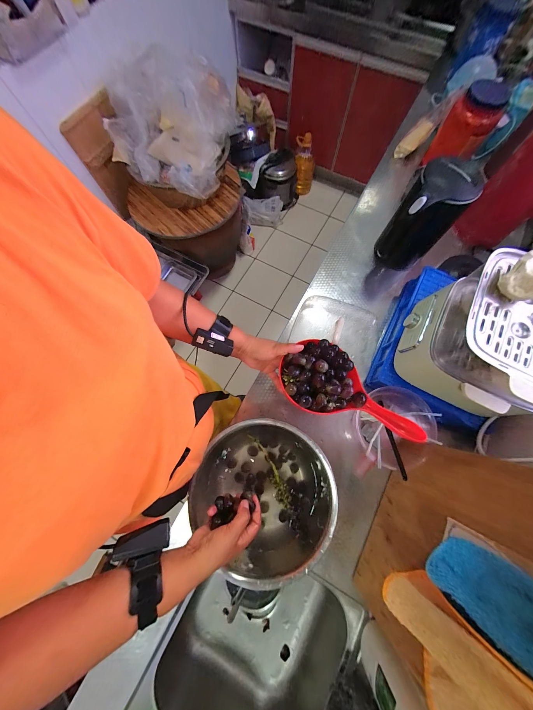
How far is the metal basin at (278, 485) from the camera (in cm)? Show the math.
Edges: (262, 419), (262, 590)
Physical span ≈ 36.4 cm
Apparent span = 590 - 419 = 171 px
Focal length ≈ 230 px
Distance from the camera = focal length · physical span / apparent span = 230 · 36.4 / 171 = 49.0 cm
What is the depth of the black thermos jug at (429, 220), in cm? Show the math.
Edges: (473, 160), (376, 263)
Physical span ≈ 36.0 cm
Apparent span = √((473 - 376)² + (263 - 160)²) = 141 px
Distance from the camera = focal length · physical span / apparent span = 230 · 36.0 / 141 = 58.7 cm
